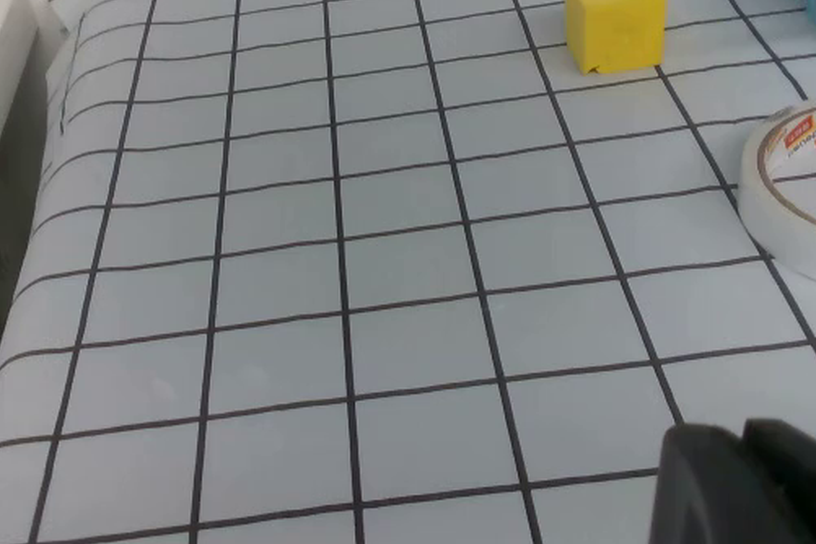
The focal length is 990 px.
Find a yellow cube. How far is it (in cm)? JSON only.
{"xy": [613, 13], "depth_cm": 44.0}
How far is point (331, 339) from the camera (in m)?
0.35
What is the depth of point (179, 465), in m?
0.31
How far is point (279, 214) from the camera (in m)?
0.41
